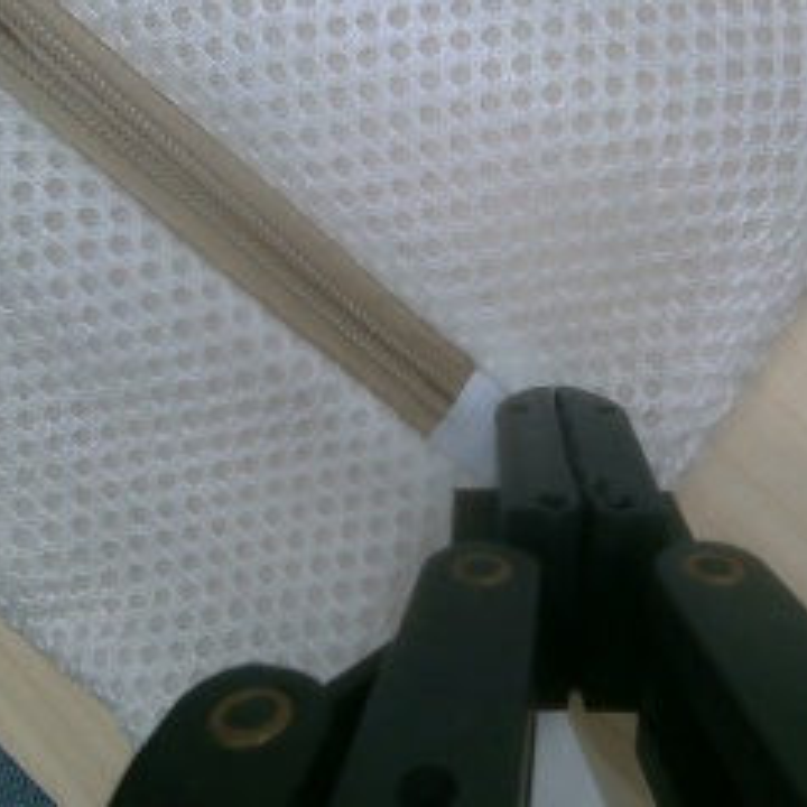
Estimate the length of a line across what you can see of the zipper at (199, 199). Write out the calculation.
Real span ~ 1.4 cm
Edge pixels: (175, 228), (236, 156)
Apparent span = sqrt((236 - 175)**2 + (228 - 156)**2) = 94 px
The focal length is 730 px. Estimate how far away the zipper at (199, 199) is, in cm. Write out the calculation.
Depth = focal length * real span / apparent span = 730 * 1.4 / 94 = 10.9 cm
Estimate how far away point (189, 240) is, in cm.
10.9
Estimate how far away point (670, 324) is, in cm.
10.0
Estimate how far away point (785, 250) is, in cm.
10.0
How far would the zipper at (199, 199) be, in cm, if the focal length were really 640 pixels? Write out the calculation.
Depth = focal length * real span / apparent span = 640 * 1.4 / 94 = 9.5 cm
